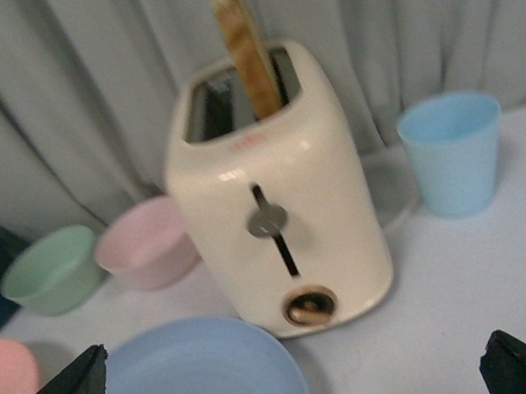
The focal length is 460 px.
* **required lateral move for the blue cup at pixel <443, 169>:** right
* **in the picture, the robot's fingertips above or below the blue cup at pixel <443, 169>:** below
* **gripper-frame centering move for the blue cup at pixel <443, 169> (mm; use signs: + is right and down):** [154, 60]
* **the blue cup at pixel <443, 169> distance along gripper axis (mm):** 269
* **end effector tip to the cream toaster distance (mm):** 186
